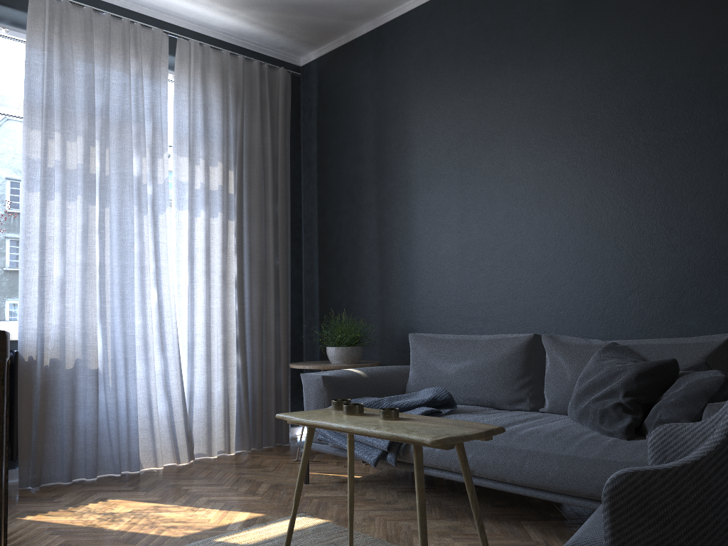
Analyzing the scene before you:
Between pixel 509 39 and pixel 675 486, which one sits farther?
pixel 509 39

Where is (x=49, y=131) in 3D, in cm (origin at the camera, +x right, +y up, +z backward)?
(-177, 86, -355)

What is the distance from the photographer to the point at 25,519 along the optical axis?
9.34 ft

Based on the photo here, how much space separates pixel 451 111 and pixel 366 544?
261 centimetres

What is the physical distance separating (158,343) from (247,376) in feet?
2.22

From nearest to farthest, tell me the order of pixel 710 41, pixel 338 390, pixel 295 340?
pixel 710 41 < pixel 338 390 < pixel 295 340

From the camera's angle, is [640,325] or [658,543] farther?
[640,325]

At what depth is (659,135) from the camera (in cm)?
299

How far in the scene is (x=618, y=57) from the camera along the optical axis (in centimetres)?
315

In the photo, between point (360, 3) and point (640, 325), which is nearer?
point (640, 325)

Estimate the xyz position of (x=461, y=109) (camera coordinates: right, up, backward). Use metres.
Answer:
(0.60, 1.07, -3.87)

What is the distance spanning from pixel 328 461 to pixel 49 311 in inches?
73.0

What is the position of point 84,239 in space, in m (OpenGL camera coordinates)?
(-1.63, 0.26, -3.67)

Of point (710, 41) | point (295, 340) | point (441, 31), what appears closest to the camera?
point (710, 41)

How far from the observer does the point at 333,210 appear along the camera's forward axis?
15.6 feet

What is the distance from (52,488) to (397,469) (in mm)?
1900

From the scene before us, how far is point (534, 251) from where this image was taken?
11.4 ft

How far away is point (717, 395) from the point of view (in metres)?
2.08

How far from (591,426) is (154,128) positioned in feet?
10.1

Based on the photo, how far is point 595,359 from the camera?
265 centimetres

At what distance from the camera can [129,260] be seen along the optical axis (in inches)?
150

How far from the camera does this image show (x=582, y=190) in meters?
3.26

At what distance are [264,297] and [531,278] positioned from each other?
1.94 meters
